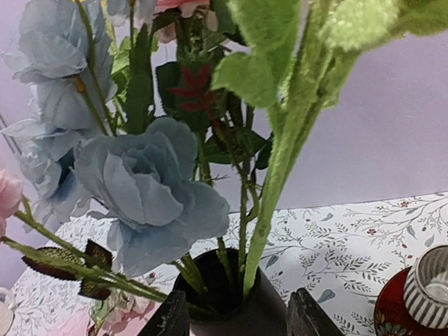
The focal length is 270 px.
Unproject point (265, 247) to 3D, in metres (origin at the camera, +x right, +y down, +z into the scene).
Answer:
(0.075, 0.142, 0.472)

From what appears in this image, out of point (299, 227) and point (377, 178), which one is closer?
point (377, 178)

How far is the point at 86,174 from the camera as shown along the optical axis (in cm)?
11.0

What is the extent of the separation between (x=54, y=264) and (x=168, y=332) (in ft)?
0.295

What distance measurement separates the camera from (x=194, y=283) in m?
0.191

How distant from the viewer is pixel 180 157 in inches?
4.69

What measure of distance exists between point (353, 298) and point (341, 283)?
1.26 inches

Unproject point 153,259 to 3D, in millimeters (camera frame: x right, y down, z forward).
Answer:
(-32, 42, 118)

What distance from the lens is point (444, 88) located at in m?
0.307

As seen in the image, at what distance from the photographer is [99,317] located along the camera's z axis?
1.258 ft

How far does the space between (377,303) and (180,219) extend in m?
0.322

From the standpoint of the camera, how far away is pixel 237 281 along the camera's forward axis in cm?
19.8

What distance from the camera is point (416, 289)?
233 millimetres

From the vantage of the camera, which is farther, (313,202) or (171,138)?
(313,202)

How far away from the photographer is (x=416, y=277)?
23.8 centimetres

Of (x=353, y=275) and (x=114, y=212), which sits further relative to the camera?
(x=353, y=275)

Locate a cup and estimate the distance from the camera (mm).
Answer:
[442,287], 264 mm

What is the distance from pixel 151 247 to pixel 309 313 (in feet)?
0.239
